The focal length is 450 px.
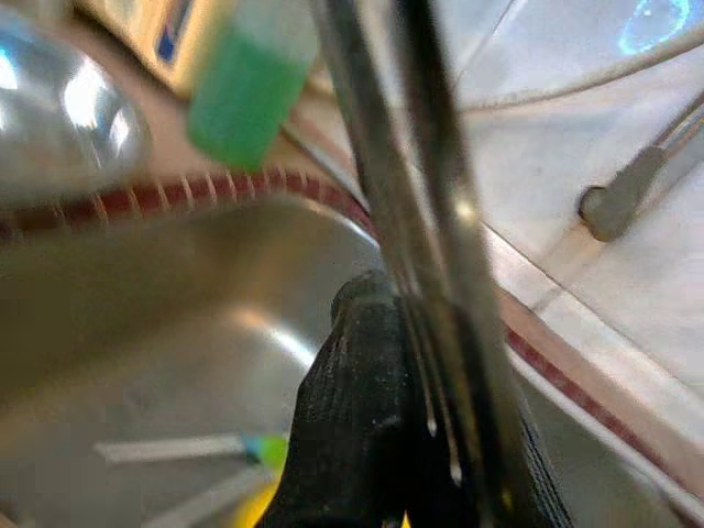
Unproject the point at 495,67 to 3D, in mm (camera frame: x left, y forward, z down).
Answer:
(-121, 367, -161)

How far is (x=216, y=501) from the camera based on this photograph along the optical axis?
283mm

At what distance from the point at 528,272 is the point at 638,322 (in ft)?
0.32

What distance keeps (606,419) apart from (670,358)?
0.09 metres

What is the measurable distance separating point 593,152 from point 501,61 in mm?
106

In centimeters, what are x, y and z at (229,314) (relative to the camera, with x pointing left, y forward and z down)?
(10.4, 37.7, 4.7)

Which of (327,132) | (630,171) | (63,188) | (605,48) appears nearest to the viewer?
(63,188)

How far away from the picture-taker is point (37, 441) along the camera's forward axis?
0.26 m

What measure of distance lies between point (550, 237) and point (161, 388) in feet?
1.11

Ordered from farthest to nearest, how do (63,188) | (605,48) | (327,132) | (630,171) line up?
(327,132) → (605,48) → (630,171) → (63,188)

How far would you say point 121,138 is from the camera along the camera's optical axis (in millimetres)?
241

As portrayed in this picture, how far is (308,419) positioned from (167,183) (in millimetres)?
231

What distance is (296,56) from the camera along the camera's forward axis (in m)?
0.26

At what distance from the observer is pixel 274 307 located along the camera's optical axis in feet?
1.29

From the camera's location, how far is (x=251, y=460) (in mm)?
311

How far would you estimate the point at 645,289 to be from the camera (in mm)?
363

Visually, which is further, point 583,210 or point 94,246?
point 583,210

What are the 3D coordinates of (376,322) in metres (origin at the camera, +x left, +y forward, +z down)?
(-0.004, 0.071, 0.010)

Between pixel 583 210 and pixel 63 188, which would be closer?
pixel 63 188

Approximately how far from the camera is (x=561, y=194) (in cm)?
37.1

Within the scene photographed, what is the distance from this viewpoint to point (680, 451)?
35.4 cm

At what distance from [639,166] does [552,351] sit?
0.16 metres

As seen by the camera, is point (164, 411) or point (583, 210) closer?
point (164, 411)
